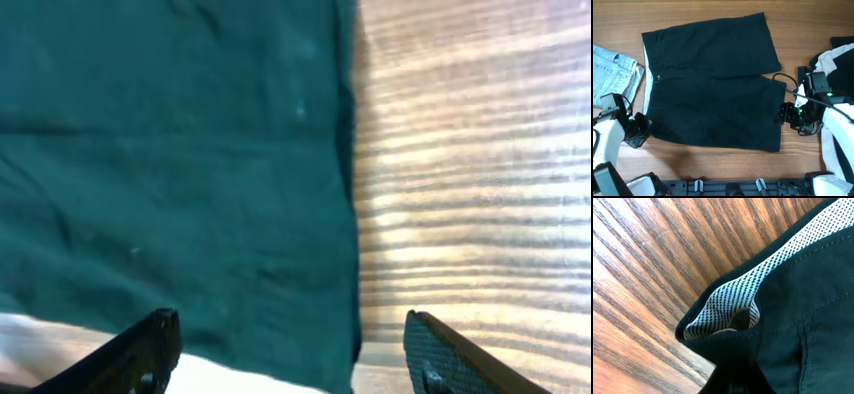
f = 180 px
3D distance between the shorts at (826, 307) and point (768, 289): 42mm.
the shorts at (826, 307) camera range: 102mm.
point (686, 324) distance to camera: 89mm.
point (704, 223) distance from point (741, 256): 21mm.
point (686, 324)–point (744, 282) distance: 35mm.
